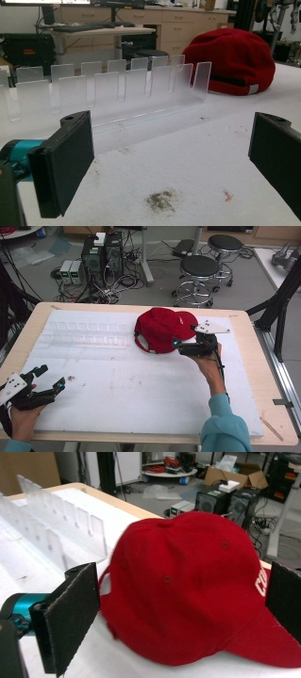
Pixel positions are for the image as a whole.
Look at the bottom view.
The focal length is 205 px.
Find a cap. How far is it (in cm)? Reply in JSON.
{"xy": [187, 583], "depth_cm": 16.8}
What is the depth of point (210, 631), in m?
0.171
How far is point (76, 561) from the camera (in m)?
0.315
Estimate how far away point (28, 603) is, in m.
0.071
